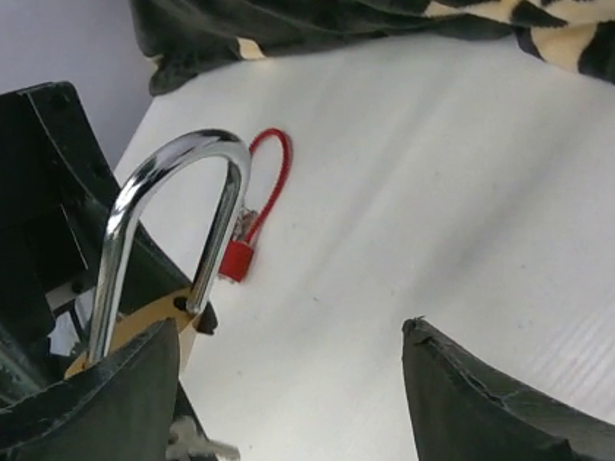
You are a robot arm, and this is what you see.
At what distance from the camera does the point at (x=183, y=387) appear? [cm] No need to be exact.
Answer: 49cm
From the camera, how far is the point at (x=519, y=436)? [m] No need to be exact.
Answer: 0.07m
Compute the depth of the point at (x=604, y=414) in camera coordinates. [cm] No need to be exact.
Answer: 26cm
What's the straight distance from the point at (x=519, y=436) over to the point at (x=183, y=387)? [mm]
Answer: 451mm
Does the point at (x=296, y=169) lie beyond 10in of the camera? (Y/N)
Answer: Y
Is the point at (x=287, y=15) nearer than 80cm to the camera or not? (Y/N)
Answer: Y
